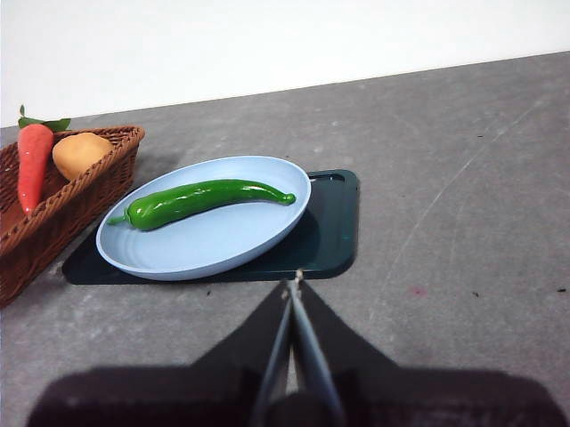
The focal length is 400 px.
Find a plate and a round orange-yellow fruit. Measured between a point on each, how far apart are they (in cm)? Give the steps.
Plate: at (207, 244), depth ≈ 36.5 cm
Round orange-yellow fruit: at (80, 150), depth ≈ 45.5 cm
Offset across the image ≈ 18.9 cm
Depth offset = 45.5 - 36.5 = 9.0 cm
Total distance = √(offset across the image² + depth offset²) = √(18.9² + 9.0²) = 20.9 cm
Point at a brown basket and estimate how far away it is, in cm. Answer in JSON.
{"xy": [32, 239], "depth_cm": 34.9}
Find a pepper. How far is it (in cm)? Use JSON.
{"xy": [161, 208], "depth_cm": 38.6}
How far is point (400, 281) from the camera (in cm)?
29.4
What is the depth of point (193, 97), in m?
0.785
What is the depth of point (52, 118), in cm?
85.5
